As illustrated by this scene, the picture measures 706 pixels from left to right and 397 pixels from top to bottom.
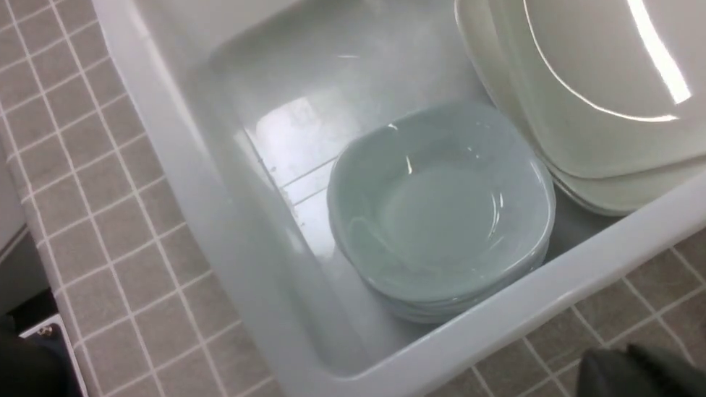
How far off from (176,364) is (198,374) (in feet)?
0.062

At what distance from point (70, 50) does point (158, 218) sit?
204 millimetres

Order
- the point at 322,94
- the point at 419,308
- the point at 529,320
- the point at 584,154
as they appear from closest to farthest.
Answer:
the point at 529,320, the point at 419,308, the point at 584,154, the point at 322,94

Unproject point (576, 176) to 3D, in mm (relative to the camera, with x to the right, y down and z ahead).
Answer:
(149, -15, 433)

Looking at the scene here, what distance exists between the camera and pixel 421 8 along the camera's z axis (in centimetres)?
55.4

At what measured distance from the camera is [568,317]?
0.421 metres

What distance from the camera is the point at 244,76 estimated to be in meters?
0.560

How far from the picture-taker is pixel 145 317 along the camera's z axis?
0.485 meters

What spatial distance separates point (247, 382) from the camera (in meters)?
0.448

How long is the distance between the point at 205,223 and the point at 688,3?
38.2cm

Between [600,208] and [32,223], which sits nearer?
[600,208]

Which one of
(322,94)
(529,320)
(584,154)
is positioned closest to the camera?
(529,320)

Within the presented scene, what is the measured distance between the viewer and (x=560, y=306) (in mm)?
290

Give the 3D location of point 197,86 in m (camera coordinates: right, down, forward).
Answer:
(-0.107, -0.077, 0.461)

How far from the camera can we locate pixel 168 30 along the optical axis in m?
0.472

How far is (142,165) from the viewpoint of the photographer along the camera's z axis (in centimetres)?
54.3

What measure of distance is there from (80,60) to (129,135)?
0.102m

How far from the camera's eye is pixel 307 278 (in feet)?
1.443

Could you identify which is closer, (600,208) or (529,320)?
(529,320)

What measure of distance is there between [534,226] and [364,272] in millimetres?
100

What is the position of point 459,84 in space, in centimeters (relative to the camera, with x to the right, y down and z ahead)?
(8.4, -8.9, 51.4)

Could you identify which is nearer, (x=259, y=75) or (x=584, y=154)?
(x=584, y=154)

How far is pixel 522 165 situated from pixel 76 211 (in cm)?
35.4
